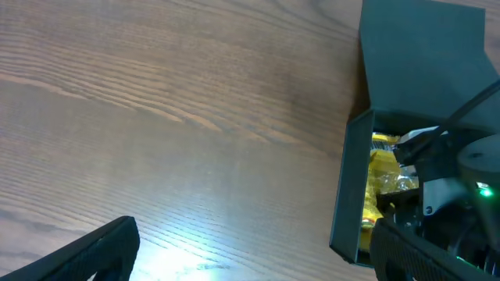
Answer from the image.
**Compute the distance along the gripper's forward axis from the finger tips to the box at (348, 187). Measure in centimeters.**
20 centimeters.

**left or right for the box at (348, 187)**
Right.

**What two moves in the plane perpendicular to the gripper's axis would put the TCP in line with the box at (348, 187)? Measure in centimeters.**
13 centimeters to the right, 13 centimeters down.

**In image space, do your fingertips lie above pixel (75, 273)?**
Yes.

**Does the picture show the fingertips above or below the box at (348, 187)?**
Below.

